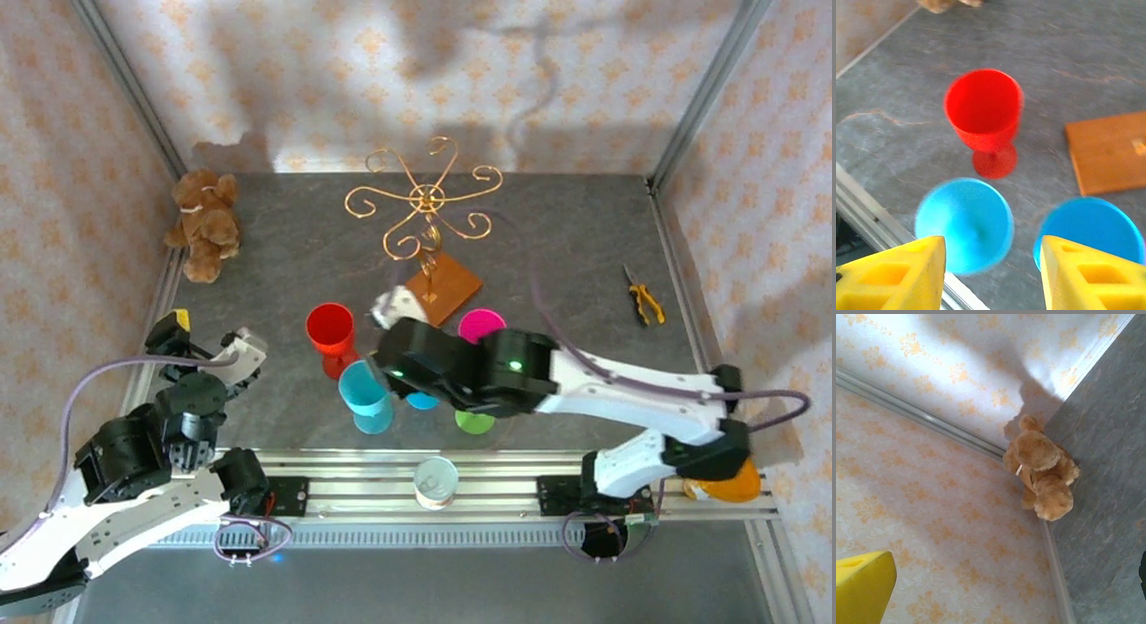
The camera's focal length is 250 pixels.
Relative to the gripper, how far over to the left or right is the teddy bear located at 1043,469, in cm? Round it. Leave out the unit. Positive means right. +5
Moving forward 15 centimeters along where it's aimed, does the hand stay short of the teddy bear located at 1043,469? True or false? true
